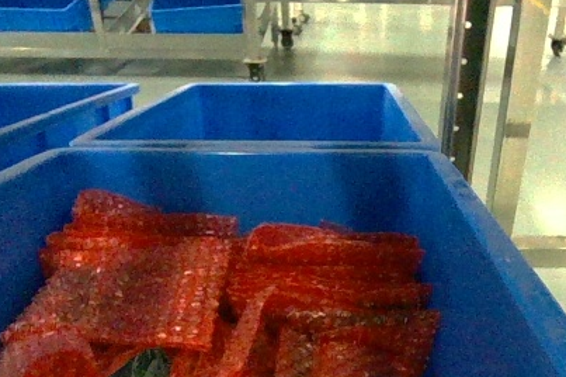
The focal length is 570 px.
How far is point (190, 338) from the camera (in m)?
0.347
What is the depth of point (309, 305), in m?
0.403
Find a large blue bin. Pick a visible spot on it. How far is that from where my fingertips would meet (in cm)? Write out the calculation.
Where the fingertips would meet: pixel (390, 372), depth ~ 10.1 cm
Large blue bin: pixel (205, 116), depth ~ 95.3 cm
Ahead = object depth - fingertip depth = 95.3 - 10.1 = 85.2 cm
Right of the fingertips ~ -23.5 cm
Down from the fingertips ~ -24.0 cm
Total distance = sqrt(ahead**2 + right**2 + down**2) = sqrt(85.2**2 + (-23.5)**2 + (-24.0)**2) = 91.6 cm
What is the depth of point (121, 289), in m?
0.396
